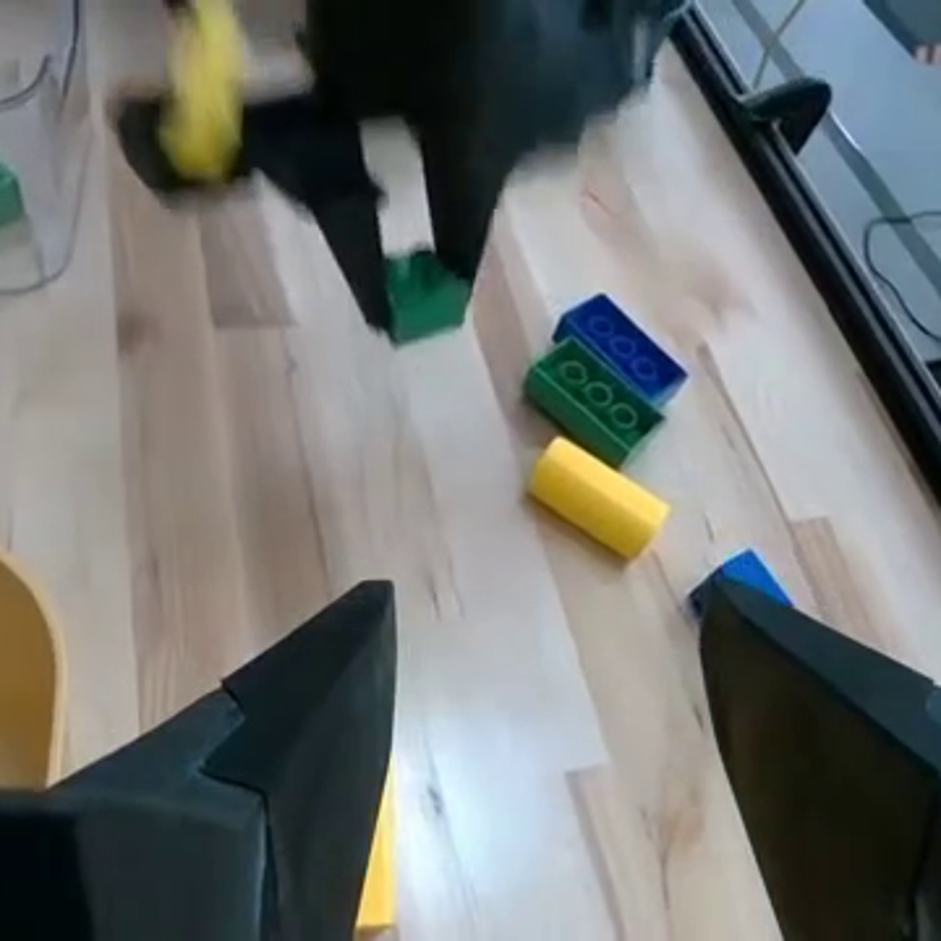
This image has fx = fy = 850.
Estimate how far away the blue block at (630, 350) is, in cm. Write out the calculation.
True span: about 6.8 cm
Edges: (571, 312), (680, 383)
Apparent span = sqrt((680 - 571)^2 + (383 - 312)^2) = 130 px
Depth = focal length * true span / apparent span = 850 * 6.8 / 130 = 44.5 cm
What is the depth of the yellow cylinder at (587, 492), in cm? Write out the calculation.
True span: about 5.8 cm
Edges: (540, 462), (652, 534)
Apparent span = sqrt((652 - 540)^2 + (534 - 462)^2) = 133 px
Depth = focal length * true span / apparent span = 850 * 5.8 / 133 = 37.1 cm
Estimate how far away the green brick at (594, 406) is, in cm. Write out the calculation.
True span: about 6.5 cm
Edges: (542, 359), (639, 446)
Apparent span = sqrt((639 - 542)^2 + (446 - 359)^2) = 130 px
Depth = focal length * true span / apparent span = 850 * 6.5 / 130 = 42.5 cm
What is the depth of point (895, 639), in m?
0.400
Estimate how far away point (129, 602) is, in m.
0.333
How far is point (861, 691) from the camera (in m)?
0.073
